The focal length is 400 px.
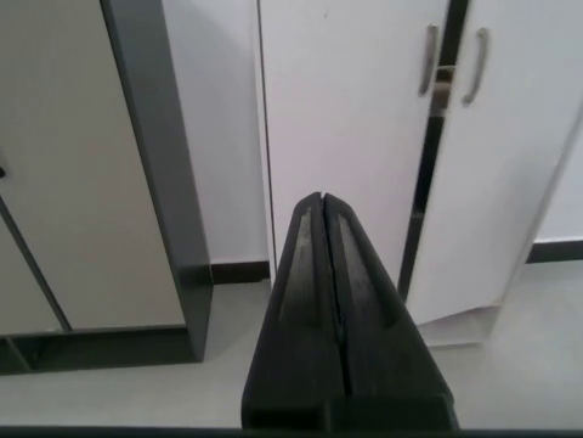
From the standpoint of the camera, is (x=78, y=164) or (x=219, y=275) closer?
(x=78, y=164)

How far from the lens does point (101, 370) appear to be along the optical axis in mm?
838

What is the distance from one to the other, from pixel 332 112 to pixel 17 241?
1.731ft

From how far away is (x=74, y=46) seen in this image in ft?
1.553

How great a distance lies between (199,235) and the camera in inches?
34.97

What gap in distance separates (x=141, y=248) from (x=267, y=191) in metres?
0.231

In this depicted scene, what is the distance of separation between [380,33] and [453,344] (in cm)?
67.0

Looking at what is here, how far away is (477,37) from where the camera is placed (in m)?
0.496

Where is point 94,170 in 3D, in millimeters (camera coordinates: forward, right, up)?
(566, -280, 67)

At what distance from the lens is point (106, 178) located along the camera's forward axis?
0.573m

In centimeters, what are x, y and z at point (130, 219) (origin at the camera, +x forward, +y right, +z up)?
(61.5, -24.9, -0.2)

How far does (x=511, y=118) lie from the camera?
559 millimetres

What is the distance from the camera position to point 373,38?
1.605 feet

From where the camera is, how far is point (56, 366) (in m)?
0.836

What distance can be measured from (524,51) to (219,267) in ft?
2.505

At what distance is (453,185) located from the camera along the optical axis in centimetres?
61.7

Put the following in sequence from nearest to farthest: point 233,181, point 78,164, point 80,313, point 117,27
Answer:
1. point 117,27
2. point 78,164
3. point 80,313
4. point 233,181

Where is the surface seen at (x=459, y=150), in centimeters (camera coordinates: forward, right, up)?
(58.3, 24.1, 9.8)

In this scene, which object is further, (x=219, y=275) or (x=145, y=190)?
(x=219, y=275)

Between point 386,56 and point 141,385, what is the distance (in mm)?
753

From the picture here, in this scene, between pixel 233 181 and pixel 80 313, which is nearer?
pixel 80 313

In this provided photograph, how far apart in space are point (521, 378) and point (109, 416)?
81.6cm

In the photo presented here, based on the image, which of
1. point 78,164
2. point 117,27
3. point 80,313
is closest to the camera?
point 117,27
